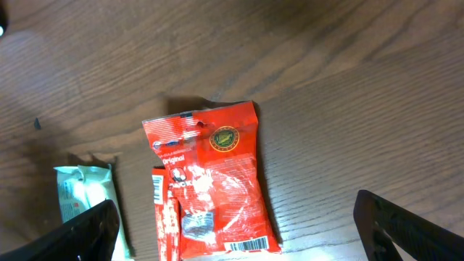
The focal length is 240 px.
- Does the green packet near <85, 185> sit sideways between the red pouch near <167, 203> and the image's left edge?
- yes
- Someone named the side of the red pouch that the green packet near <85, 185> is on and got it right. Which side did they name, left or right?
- left
